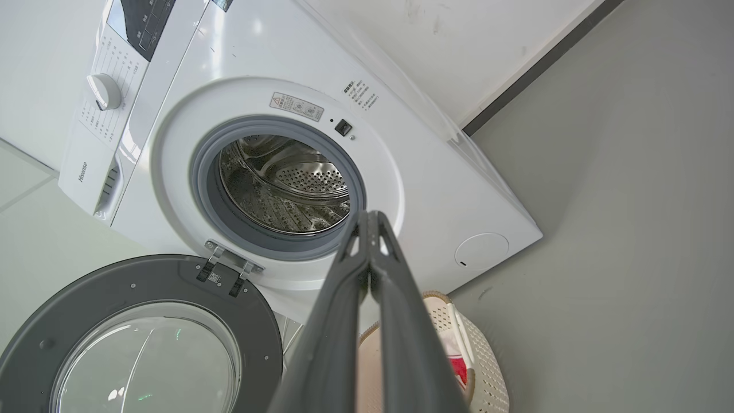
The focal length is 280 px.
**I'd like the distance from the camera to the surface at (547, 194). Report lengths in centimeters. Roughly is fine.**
~66 centimeters

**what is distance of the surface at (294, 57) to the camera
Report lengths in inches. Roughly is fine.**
~15 inches

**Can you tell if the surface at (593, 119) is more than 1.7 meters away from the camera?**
no

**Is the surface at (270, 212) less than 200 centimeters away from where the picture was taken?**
yes

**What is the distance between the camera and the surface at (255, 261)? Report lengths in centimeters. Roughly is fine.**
~66 centimeters

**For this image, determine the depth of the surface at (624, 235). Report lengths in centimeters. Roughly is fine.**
~48 centimeters

